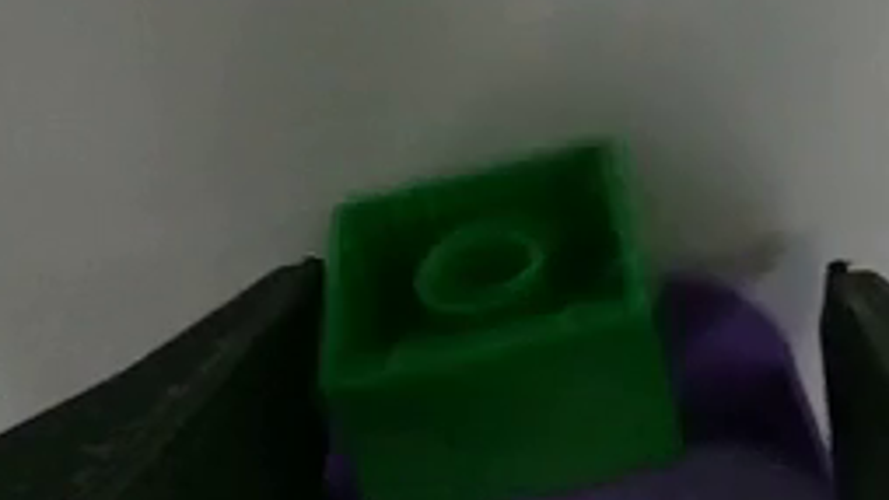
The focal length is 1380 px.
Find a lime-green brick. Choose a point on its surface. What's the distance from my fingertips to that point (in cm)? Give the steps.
Where the fingertips would meet: at (574, 291), depth ≈ 14.9 cm
Lime-green brick: at (495, 372), depth ≈ 12.2 cm
Forward = object depth − fingertip depth = 12.2 − 14.9 = -2.7 cm
Right of the fingertips ≈ -0.6 cm
Down from the fingertips ≈ 0.4 cm
Total distance = √(forward² + right² + down²) = √((-2.7)² + (-0.6)² + 0.4²) = 2.8 cm
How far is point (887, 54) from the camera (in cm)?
15.1
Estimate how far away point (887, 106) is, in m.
0.154
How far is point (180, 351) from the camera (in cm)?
11.5
